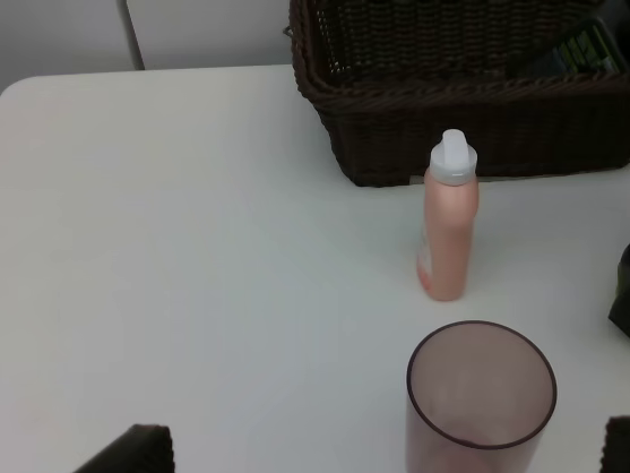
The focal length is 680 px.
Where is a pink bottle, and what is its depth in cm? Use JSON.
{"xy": [450, 181], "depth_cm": 40.7}
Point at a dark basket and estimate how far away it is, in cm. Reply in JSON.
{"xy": [393, 72], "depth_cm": 62.4}
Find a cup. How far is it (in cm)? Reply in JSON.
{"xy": [481, 384], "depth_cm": 36.9}
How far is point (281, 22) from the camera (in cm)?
65.1
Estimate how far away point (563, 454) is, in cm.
40.0
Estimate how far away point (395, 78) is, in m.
0.624
